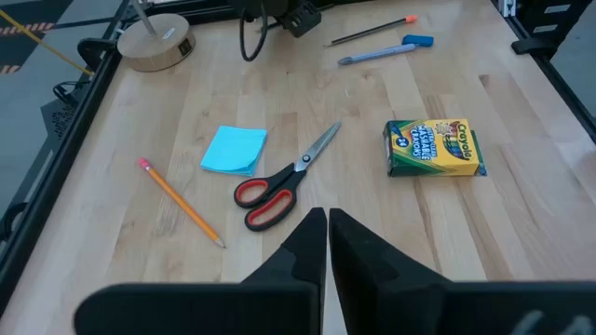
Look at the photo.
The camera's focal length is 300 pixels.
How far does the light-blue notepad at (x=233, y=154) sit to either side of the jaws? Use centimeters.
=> 10 cm to the left
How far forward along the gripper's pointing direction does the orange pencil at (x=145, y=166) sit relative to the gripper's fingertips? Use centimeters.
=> roughly 31 cm
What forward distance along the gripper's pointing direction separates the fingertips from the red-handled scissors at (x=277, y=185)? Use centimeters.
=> roughly 26 cm
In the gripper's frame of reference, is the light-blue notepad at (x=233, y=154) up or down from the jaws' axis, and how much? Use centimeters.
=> 7 cm down
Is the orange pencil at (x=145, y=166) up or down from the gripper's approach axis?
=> down
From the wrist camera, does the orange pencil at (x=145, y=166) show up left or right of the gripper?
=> left
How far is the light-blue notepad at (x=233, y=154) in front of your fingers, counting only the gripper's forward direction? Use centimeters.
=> roughly 31 cm
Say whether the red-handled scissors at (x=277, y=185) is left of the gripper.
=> yes
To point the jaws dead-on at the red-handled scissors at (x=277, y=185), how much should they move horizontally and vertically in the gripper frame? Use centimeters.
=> 4 cm to the left, then 9 cm down
